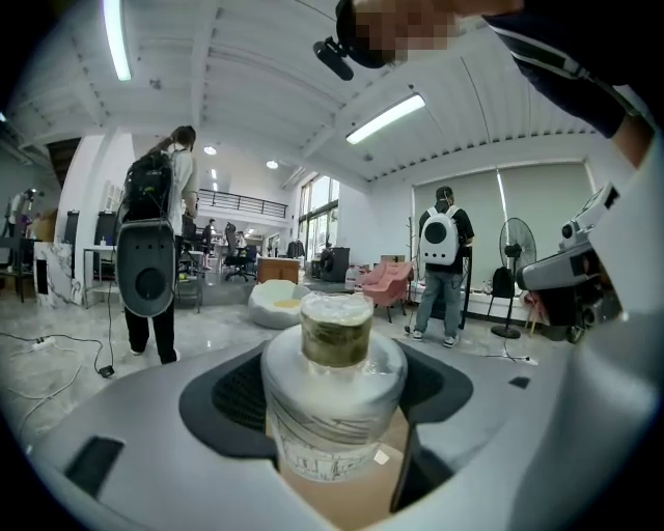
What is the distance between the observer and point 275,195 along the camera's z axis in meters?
5.66

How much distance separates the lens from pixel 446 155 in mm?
2304

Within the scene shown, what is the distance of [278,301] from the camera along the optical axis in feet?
6.65

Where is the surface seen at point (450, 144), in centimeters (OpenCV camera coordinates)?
(212.3, -217.6, 198.6)

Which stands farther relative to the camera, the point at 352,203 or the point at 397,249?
the point at 352,203

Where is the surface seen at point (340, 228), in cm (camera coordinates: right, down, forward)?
(26.2, -114.4, 474.9)

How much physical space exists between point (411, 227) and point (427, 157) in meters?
1.54

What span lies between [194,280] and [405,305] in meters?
3.63

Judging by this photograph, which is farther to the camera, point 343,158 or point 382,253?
point 382,253

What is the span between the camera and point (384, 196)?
3586 millimetres

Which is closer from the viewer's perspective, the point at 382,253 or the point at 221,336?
the point at 221,336

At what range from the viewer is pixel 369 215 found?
394.0 cm

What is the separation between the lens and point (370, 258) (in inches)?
153.67

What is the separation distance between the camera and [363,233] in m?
4.08

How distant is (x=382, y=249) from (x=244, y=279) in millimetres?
3140

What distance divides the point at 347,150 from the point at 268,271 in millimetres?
2704

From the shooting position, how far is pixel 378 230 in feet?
12.30

